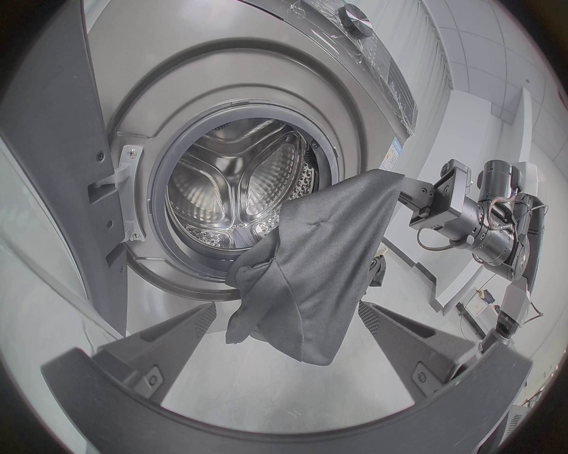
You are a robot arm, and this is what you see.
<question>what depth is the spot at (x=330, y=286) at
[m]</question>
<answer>0.17</answer>
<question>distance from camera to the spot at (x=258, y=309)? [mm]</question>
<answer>198</answer>
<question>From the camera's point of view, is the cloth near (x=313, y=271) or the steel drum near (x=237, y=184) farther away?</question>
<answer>steel drum</answer>
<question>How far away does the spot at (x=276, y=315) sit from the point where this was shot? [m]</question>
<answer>0.19</answer>
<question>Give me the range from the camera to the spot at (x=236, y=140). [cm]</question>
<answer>40</answer>
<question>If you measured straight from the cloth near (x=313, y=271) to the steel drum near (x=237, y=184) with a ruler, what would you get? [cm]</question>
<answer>42</answer>
